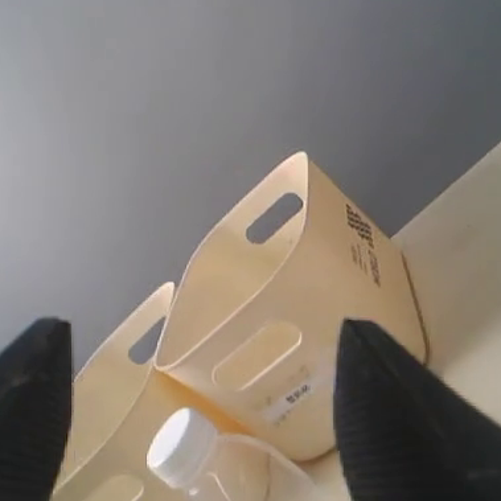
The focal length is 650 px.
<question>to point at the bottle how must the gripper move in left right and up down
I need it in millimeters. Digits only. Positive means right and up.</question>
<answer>+14, -197</answer>
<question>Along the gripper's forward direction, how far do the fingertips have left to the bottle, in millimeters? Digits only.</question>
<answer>183</answer>
